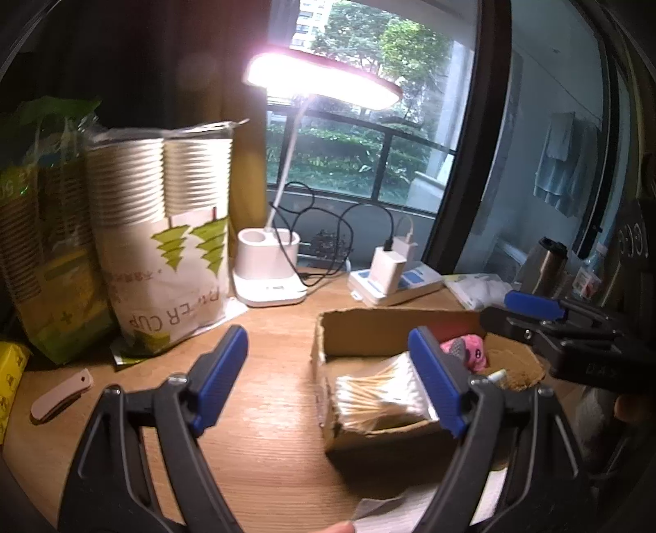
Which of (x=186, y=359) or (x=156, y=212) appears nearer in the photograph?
(x=156, y=212)

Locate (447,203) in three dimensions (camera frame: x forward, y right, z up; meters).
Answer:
(0.534, 0.290, 0.144)

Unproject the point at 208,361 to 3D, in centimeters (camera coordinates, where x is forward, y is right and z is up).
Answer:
(8.4, -4.5, -3.7)

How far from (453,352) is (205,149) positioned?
327 mm

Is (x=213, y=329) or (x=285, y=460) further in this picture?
(x=213, y=329)

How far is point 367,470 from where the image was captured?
161 millimetres

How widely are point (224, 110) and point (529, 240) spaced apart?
2264mm

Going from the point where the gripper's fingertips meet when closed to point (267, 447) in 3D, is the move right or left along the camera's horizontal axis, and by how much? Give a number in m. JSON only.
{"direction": "left", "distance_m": 0.048}

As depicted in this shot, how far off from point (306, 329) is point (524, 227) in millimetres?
2193

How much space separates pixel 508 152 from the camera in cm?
161.2

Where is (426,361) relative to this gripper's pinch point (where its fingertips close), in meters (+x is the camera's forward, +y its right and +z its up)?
(-0.040, 0.041, -0.004)

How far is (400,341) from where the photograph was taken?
27.9 centimetres

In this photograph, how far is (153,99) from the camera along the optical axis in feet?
0.683

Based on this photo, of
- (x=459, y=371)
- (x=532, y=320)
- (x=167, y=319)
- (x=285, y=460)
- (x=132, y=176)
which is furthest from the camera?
(x=167, y=319)

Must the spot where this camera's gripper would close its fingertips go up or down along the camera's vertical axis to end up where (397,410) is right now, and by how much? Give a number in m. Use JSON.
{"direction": "down", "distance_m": 0.073}

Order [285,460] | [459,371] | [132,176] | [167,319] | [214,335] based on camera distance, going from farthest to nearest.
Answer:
[214,335] > [167,319] > [285,460] > [132,176] > [459,371]

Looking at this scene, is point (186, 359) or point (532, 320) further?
point (186, 359)

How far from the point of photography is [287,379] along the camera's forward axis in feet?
0.779

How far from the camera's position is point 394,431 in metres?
0.140

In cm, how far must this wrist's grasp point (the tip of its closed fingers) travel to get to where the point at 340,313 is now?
11.9

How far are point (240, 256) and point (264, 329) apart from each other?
11.3cm

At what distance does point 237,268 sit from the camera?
353 mm

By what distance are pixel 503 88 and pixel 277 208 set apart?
57.6 cm

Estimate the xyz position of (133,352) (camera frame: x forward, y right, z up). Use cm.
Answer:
(19.6, -20.2, -9.3)

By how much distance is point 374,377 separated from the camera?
0.641 feet

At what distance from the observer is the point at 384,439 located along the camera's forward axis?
0.157 m

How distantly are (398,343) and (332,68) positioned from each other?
0.292 metres
